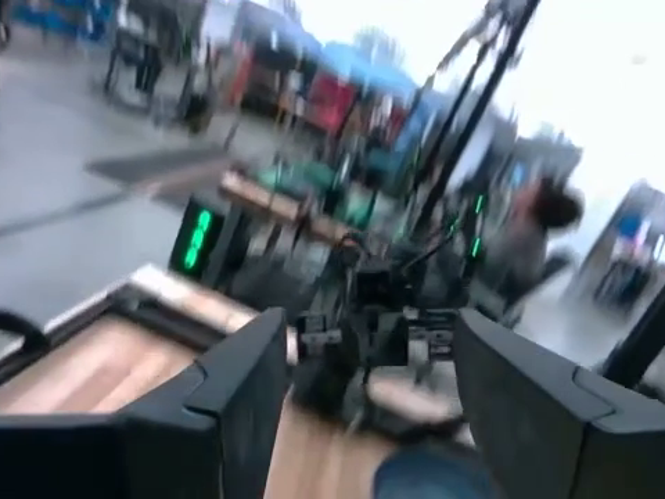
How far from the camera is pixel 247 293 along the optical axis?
2223 millimetres

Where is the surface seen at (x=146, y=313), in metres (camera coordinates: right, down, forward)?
(-0.296, 0.103, 0.715)

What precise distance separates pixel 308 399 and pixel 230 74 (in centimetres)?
506.2

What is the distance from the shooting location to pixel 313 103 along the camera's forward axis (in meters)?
4.996

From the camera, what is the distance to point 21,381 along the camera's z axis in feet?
1.728

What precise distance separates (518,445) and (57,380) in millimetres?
617

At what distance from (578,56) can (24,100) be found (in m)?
5.264

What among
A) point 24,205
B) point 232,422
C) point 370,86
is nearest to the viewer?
point 232,422

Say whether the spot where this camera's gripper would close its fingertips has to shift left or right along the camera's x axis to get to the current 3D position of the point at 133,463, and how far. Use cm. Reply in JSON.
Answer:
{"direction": "left", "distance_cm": 2.9}

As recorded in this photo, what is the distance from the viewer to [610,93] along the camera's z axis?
4.266m

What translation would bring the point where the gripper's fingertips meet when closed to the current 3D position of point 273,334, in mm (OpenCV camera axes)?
(-23, -3, -21)

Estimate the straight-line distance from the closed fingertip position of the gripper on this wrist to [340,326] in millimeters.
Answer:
510

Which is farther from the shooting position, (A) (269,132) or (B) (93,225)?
(A) (269,132)

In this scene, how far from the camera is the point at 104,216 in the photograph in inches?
112.86

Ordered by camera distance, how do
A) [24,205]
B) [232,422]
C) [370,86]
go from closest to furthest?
[232,422] < [24,205] < [370,86]

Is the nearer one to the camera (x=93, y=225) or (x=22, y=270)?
(x=22, y=270)

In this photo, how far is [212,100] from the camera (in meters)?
5.196

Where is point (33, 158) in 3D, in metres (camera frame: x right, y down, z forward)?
(-2.128, -0.646, 3.204)

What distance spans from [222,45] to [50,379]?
5198 millimetres

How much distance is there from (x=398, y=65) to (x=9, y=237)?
3838mm

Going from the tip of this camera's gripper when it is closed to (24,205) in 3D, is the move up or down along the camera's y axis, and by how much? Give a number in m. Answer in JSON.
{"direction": "up", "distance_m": 0.270}

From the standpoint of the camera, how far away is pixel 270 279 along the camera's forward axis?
242.4 cm

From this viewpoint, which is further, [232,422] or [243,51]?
[243,51]

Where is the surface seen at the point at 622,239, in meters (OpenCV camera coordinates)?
(2.938, -0.105, 4.461)

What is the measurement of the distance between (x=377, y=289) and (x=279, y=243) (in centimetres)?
197.5

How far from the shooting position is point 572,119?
4398mm

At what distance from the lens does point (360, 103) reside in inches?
191.13
